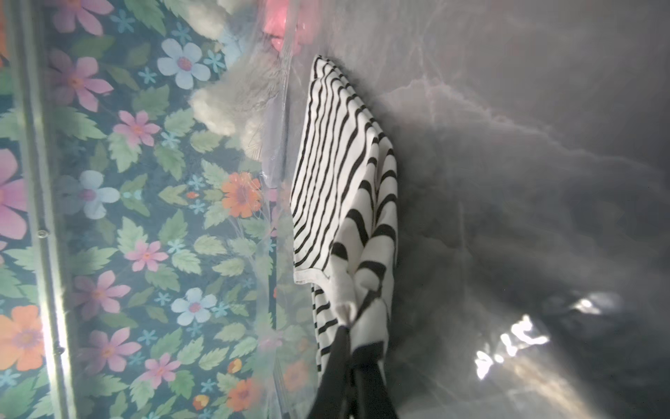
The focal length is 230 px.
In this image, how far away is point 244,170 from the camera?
57.0 centimetres

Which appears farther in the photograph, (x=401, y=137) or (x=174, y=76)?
(x=174, y=76)

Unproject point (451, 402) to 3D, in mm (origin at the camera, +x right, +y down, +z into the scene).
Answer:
(51, 88, 112)

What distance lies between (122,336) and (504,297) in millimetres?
736

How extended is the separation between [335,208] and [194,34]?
53.6 cm

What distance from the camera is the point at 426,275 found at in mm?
125

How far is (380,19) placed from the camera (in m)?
0.158

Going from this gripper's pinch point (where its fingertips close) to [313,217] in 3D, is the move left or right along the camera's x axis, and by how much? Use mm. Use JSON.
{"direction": "left", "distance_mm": 31}

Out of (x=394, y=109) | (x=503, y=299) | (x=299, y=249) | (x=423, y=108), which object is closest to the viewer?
(x=503, y=299)

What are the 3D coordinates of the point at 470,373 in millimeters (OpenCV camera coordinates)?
(56, 69, 103)

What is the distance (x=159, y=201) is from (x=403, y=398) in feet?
1.904

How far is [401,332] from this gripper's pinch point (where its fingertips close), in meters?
0.063

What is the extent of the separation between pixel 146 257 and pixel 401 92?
24.52 inches

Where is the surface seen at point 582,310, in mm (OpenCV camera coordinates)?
(72, 30, 71)

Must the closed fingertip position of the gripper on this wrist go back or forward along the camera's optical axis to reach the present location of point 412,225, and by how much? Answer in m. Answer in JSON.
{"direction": "forward", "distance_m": 0.039}

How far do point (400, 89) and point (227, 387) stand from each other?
0.803 m

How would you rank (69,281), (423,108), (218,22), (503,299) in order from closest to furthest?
(503,299) → (423,108) → (218,22) → (69,281)

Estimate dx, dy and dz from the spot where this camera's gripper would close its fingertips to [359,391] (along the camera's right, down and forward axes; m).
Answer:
(0.004, -0.003, -0.032)

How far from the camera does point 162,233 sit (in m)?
0.520

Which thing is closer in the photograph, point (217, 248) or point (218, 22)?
point (218, 22)

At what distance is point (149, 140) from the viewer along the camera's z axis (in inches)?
19.04

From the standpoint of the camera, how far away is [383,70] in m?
0.155

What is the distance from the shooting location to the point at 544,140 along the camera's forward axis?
0.079 meters

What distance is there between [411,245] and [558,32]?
0.100 meters

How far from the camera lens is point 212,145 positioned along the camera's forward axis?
20.97 inches

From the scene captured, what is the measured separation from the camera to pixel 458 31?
4.19 inches

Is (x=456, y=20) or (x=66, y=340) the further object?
(x=66, y=340)
